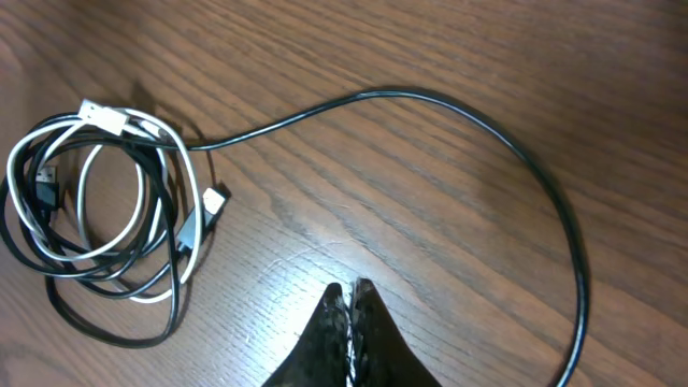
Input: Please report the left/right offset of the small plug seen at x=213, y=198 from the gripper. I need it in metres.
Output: left 0.078 m
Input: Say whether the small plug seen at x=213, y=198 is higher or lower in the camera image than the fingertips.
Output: higher
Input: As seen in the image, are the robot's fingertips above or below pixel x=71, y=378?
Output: above
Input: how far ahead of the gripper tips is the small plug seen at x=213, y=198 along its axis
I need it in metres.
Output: about 0.117 m
